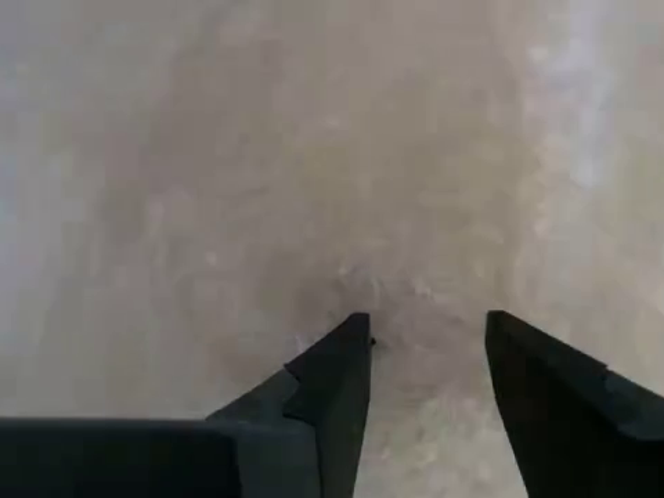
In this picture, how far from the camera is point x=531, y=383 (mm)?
73

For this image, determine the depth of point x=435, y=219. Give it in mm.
111

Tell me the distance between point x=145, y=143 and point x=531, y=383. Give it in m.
0.098

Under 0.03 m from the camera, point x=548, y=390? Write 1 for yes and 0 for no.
0

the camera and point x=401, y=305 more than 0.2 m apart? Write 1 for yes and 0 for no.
0

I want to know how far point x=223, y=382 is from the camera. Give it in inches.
4.3

